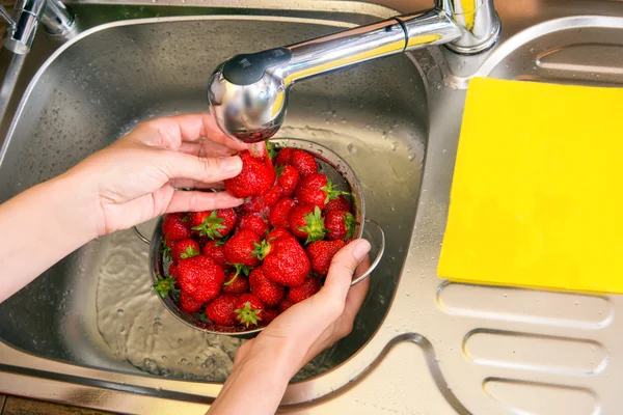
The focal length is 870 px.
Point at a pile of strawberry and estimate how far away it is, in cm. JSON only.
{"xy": [258, 243], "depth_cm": 69.1}
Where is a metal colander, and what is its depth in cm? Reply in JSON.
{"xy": [337, 182], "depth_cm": 72.4}
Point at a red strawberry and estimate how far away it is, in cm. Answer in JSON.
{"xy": [251, 176], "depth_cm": 68.5}
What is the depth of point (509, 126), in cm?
69.2
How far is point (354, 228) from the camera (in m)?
0.692
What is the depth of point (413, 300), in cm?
66.2
